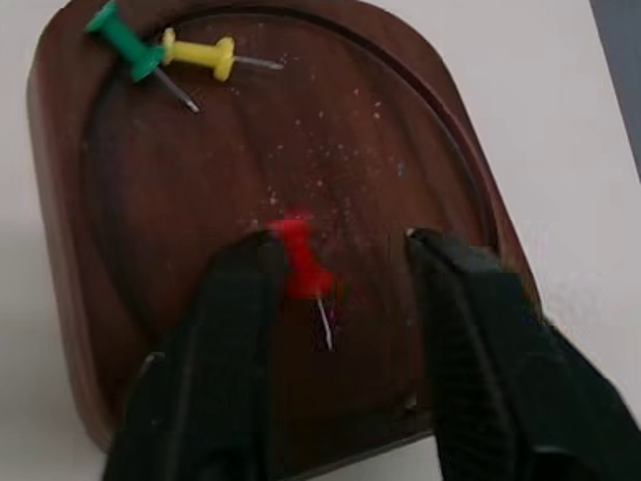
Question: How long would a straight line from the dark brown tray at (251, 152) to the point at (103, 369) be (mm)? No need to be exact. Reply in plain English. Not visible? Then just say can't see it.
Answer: Estimated: 51 mm.

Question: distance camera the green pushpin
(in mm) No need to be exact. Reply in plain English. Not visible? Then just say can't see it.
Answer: 114 mm.

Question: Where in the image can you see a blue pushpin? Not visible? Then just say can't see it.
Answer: can't see it

